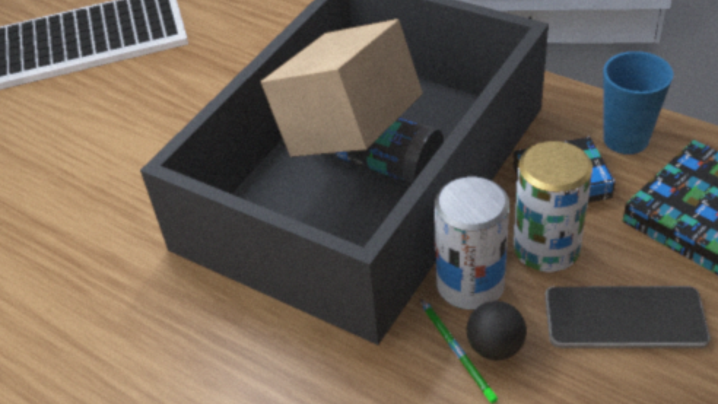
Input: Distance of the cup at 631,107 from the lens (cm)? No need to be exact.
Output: 97
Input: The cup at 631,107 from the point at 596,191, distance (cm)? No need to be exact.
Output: 9
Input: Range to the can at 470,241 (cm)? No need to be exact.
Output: 82
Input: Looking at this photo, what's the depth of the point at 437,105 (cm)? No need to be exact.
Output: 111
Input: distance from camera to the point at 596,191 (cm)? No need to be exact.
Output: 97
